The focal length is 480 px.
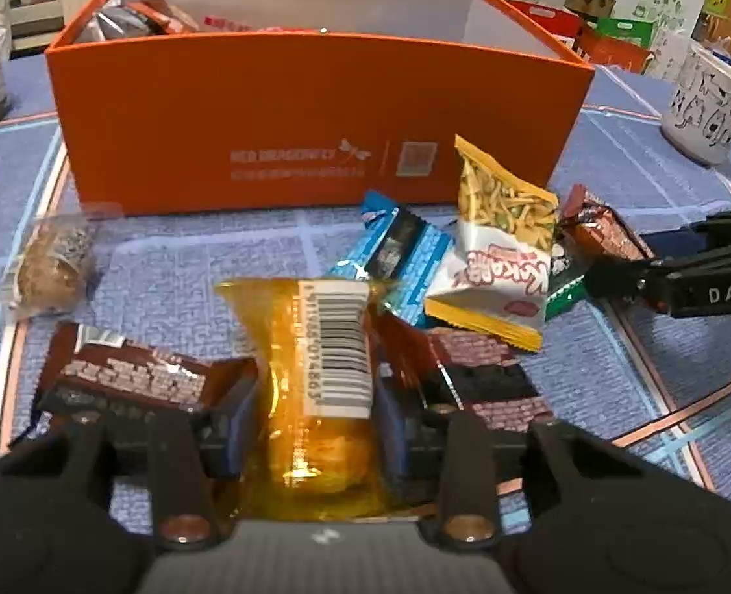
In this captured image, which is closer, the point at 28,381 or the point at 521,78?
the point at 28,381

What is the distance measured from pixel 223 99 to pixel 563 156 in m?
0.28

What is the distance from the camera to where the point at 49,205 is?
241 mm

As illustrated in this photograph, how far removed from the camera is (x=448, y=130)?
244 millimetres

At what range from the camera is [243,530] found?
6.0cm

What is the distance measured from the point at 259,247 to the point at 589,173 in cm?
26.9

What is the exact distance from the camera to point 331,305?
0.15 metres

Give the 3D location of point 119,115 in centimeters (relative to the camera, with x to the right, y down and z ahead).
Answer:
(-11.4, -8.4, 19.3)

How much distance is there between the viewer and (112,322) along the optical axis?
0.20 metres

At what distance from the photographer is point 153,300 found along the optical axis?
0.21m

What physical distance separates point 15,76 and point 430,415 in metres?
0.49

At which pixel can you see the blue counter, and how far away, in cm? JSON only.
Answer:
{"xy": [159, 293], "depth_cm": 21.6}

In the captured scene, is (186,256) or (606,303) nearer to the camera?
(186,256)

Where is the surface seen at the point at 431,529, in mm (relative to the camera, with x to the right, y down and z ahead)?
(10, 34, 64)

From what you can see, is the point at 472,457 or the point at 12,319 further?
the point at 12,319

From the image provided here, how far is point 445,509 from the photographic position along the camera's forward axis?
0.07 metres

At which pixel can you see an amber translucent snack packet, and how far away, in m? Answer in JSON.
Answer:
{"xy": [314, 449], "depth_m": 0.125}

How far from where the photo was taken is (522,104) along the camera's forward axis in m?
0.24

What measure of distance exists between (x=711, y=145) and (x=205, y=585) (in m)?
0.56
